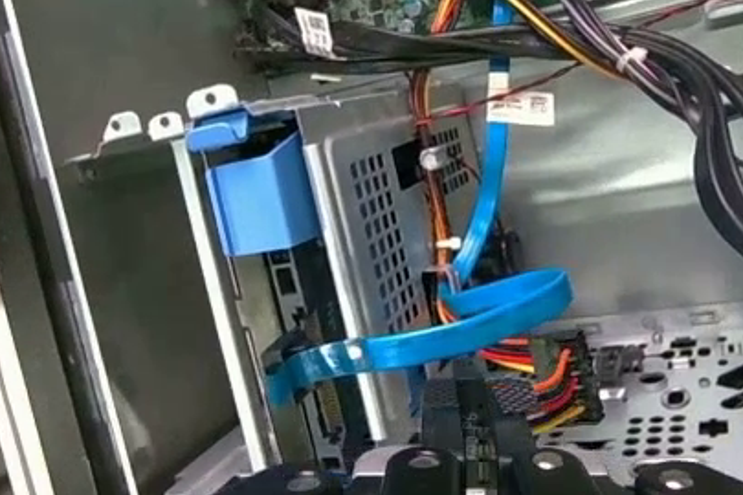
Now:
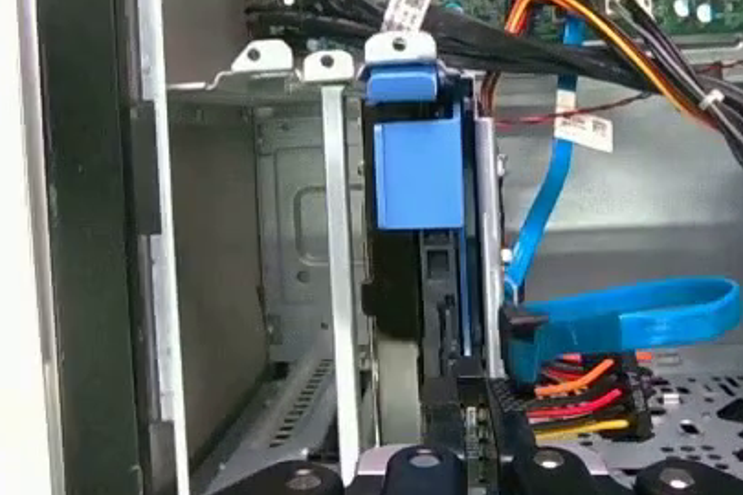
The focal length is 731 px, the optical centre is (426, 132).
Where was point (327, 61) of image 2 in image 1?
[164, 122]
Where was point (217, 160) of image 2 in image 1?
hidden
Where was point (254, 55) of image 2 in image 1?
[116, 126]
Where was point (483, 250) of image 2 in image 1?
[331, 263]
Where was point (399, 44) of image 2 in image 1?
[210, 98]
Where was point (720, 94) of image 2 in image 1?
[641, 51]
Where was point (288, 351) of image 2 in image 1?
hidden
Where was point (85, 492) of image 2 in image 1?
[60, 476]
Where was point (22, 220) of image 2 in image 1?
hidden
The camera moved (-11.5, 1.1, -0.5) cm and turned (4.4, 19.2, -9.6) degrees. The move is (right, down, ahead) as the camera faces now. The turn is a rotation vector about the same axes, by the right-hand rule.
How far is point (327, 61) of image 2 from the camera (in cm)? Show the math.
Match in image 1: (164, 122)
Lens distortion: small
Corrected for the turn = (164, 122) rotated by (-4.4, -19.2, 9.6) degrees = (-161, 106)
Shift in x = -161 - 327 = -488 px
Pixels from centre = -161 - 426 = -587 px
Depth = (focal length * move right - pixels from centre * move ahead) / shift = (731 * (-11.5) - (-587) * (-0.5)) / (-488) = (-8406.5 - 293.5) / (-488) = -8700 / (-488) = 17.8 cm
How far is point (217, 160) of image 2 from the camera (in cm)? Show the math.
Match in image 1: hidden, so can't triangulate
Depth ~ 27.5 cm
